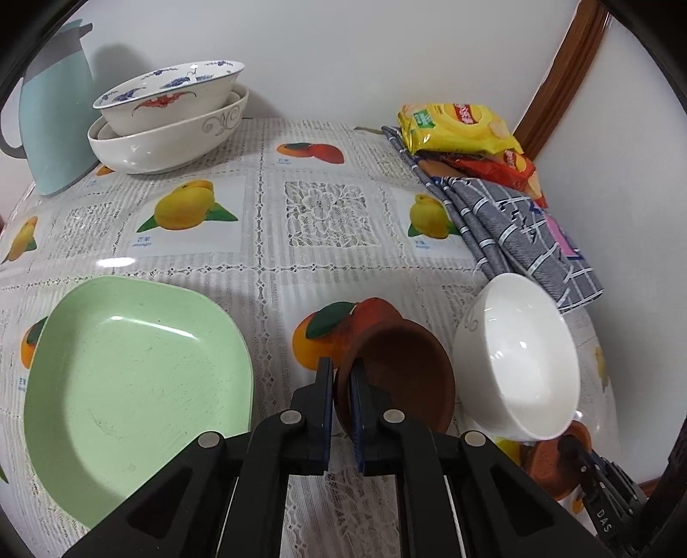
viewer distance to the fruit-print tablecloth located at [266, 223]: 20.6 centimetres
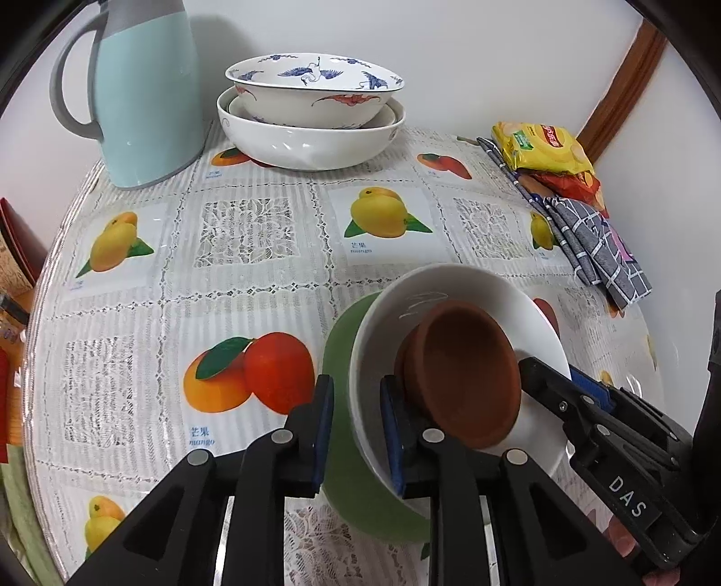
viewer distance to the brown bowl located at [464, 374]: 12.5 centimetres
